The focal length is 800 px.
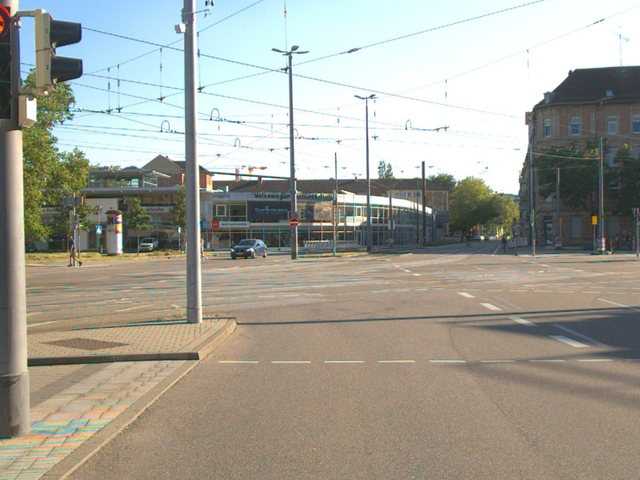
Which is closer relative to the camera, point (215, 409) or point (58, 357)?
point (215, 409)

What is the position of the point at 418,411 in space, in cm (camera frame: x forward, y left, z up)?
(724, -90, -149)

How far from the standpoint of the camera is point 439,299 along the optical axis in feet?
65.4

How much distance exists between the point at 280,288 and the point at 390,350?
1344 cm

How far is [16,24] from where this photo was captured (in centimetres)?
625

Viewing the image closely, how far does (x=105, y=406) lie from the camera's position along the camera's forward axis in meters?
7.36

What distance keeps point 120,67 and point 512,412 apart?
2101cm

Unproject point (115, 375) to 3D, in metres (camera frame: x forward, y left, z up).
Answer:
(9.07, 2.31, -1.46)

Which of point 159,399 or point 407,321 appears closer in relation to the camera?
point 159,399

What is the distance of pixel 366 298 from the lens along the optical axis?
1998cm

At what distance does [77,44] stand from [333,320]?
975 centimetres

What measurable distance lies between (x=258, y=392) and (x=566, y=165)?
248 ft

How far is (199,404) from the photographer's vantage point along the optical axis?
757cm

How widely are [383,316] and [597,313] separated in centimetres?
480

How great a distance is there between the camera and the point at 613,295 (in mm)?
21783

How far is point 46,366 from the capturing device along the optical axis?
31.9ft

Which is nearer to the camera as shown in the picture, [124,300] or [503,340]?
[503,340]

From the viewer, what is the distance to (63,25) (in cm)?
631

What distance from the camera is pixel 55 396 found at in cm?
806

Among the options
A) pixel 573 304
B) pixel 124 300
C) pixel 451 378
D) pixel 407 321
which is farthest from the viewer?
pixel 124 300

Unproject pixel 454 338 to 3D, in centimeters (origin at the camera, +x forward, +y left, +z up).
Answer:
(1307, -221, -154)

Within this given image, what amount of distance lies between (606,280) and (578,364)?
18.2 metres

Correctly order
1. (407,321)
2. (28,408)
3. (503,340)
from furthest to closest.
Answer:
1. (407,321)
2. (503,340)
3. (28,408)
